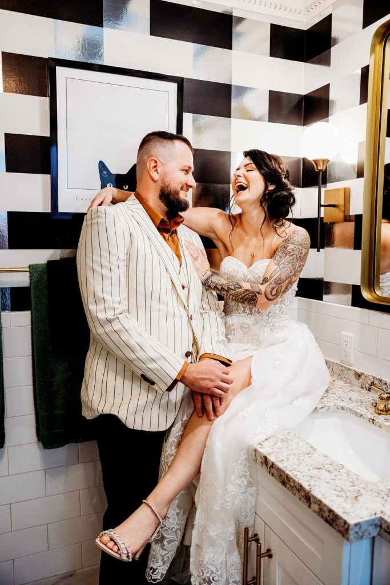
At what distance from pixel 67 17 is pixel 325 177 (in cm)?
128

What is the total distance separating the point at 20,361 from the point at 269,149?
1.48 metres

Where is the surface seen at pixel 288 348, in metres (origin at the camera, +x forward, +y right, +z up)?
(1.60, 0.35, -0.21)

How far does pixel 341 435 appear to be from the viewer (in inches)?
62.1

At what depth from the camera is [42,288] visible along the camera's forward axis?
167 cm

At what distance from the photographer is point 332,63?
1.92m

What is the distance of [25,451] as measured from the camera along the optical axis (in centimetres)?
176

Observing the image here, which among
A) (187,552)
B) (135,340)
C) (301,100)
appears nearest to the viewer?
(135,340)

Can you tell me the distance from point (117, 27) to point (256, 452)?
5.59 feet

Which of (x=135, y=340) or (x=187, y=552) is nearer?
(x=135, y=340)

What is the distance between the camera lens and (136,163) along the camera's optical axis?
1779 millimetres

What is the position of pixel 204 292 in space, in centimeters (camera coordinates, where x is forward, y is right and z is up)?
(177, 4, 0)

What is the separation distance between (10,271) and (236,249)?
3.06ft

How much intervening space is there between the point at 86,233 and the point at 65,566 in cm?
148

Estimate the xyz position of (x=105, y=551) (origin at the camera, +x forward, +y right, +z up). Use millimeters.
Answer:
(1245, -260, -756)

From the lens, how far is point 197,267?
1.74 meters

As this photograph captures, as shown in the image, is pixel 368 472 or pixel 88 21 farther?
pixel 88 21

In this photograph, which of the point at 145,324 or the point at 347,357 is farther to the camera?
the point at 347,357

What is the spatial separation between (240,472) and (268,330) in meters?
0.59

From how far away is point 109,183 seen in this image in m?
1.75

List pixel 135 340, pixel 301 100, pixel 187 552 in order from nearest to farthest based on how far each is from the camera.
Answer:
1. pixel 135 340
2. pixel 187 552
3. pixel 301 100

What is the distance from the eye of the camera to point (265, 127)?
2035 millimetres

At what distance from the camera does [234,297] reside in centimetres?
171
